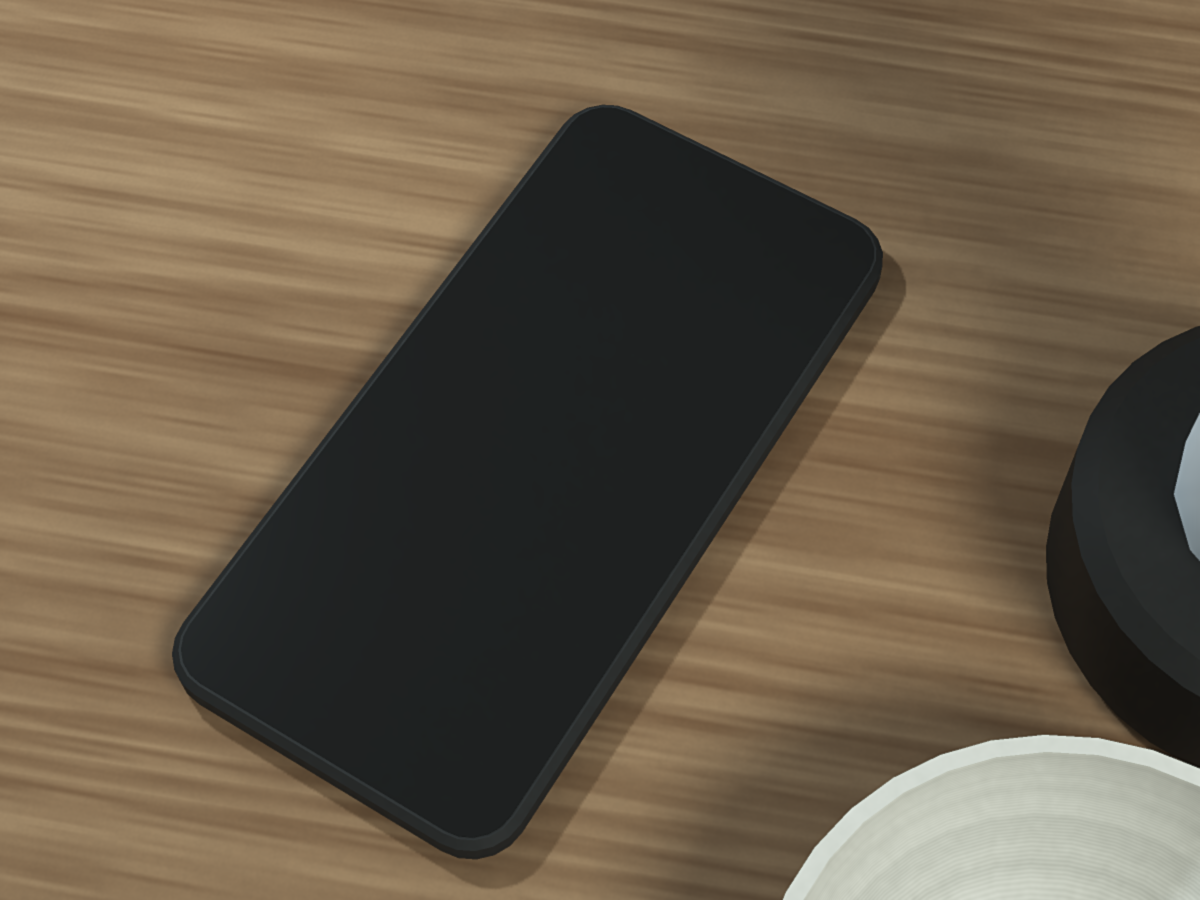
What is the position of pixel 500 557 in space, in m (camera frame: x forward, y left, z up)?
(0.404, 0.019, -0.020)

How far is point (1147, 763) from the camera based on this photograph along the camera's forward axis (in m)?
0.36

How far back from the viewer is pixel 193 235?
450 mm

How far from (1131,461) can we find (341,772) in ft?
0.50

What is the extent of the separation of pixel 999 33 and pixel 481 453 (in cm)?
15.6

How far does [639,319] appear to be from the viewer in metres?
0.43

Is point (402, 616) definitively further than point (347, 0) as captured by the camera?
No

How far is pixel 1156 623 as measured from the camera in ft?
1.21

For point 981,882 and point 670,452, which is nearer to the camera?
point 981,882

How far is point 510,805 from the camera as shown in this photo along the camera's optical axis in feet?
1.25

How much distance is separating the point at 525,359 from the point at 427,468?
0.03m

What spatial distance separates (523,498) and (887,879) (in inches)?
3.99

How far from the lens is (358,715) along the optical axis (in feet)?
1.28

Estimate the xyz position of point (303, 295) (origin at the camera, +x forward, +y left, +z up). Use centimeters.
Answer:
(44.2, 6.2, 3.2)

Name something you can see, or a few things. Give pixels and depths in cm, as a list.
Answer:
- phone [529,479]: 41.2 cm

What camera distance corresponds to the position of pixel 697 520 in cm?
40.7

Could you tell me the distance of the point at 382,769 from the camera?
0.39m

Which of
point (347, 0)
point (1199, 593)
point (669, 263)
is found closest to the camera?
point (1199, 593)
